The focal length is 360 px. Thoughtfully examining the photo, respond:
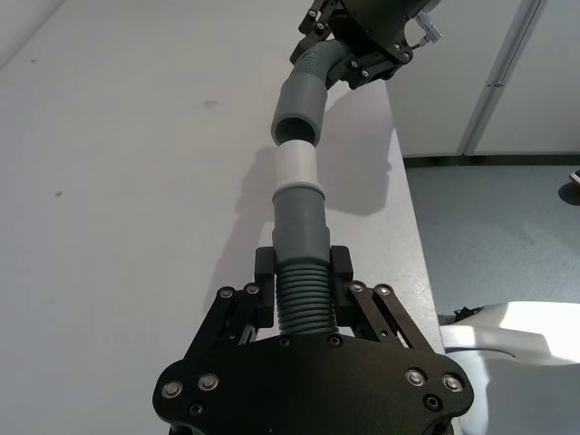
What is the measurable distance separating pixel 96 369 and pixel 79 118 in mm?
287

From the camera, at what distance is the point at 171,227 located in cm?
28.7

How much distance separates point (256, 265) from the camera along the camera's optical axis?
0.529 ft

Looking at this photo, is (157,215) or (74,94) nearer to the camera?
(157,215)

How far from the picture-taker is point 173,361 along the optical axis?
21.4 cm

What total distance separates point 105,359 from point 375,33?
0.919ft

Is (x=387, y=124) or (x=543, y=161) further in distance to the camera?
(x=543, y=161)

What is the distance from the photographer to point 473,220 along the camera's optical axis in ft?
3.770

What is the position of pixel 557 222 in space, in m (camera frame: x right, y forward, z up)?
(0.871, 1.144, -0.013)

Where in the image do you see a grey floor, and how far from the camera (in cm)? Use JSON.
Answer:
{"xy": [507, 236], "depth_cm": 111.0}

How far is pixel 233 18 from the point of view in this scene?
1.956 ft

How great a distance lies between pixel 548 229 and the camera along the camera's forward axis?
112.5 cm

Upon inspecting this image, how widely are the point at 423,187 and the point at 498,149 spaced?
282 millimetres

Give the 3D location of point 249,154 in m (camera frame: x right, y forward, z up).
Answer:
(-0.040, 0.359, 0.064)

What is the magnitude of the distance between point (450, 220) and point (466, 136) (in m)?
0.290

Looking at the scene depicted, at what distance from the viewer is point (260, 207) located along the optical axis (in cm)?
31.0

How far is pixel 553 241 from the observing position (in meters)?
1.093

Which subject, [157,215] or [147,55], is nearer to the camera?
[157,215]
